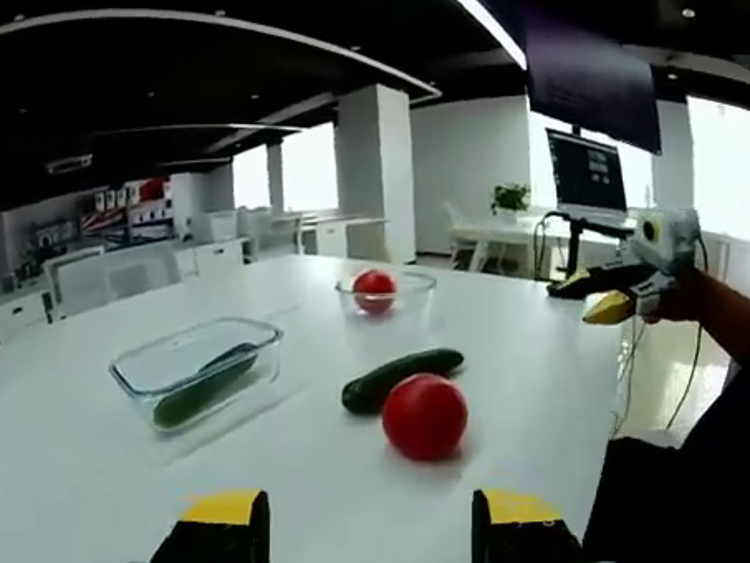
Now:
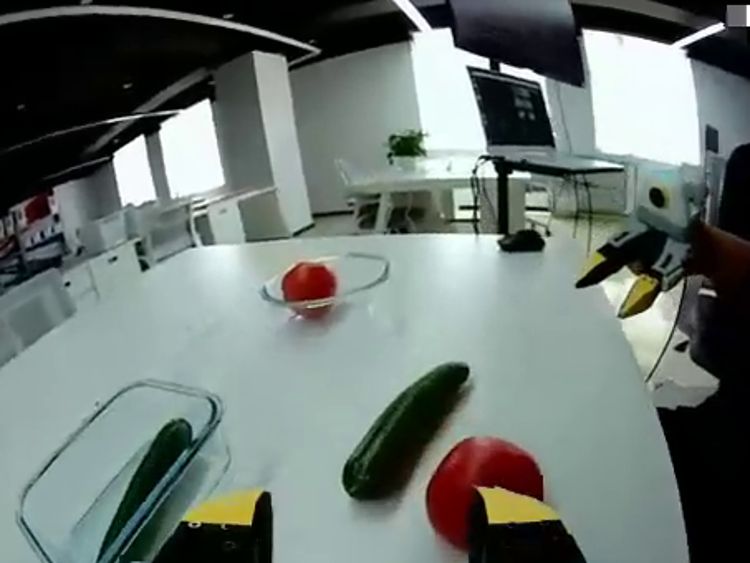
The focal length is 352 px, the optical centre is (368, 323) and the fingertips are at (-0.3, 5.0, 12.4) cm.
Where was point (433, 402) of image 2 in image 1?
[425, 369]
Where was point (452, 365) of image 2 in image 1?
[450, 351]
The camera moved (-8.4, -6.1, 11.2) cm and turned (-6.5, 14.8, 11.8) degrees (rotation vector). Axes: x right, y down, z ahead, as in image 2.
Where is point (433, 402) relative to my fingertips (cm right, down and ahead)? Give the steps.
Same point in image 1: (425, 369)
Lens distortion: small
Without the rotation = (425, 369) rotated by (6.5, -14.8, -11.8) degrees = (338, 326)
Disparity in x = 338 − 433 = -95 px
Pixels from centre = 338 − 368 = -30 px
Depth = (focal length × move right − pixels from centre × move ahead) ÷ disparity = (352 × (-8.4) − (-30) × 11.2) ÷ (-95) = (-2956.8 − (-336)) ÷ (-95) = -2620.8 ÷ (-95) = 27.6 cm
Right of the camera ≈ 5.2 cm
Down from the camera ≈ 6.4 cm
From the fingertips = (right, down, depth) − fingertips = (5.2, 6.4, 27.6) − (-0.3, 5.0, 12.4) = (5.5, 1.4, 15.2) cm
Would the fingertips close on that exact spot? no
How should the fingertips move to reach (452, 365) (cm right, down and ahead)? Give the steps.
Same point in image 1: (450, 351)
Lens distortion: small
Without the rotation = (450, 351) rotated by (6.5, -14.8, -11.8) degrees = (358, 303)
Disparity in x = 358 − 452 = -94 px
Pixels from centre = 358 − 368 = -10 px
Depth = (focal length × move right − pixels from centre × move ahead) ÷ disparity = (352 × (-8.4) − (-10) × 11.2) ÷ (-94) = (-2956.8 − (-112)) ÷ (-94) = -2844.8 ÷ (-94) = 30.3 cm
Right of the camera ≈ 7.4 cm
Down from the camera ≈ 3.7 cm
From the fingertips = (right, down, depth) − fingertips = (7.4, 3.7, 30.3) − (-0.3, 5.0, 12.4) = (7.7, -1.3, 17.9) cm
Would the fingertips close on that exact spot? no
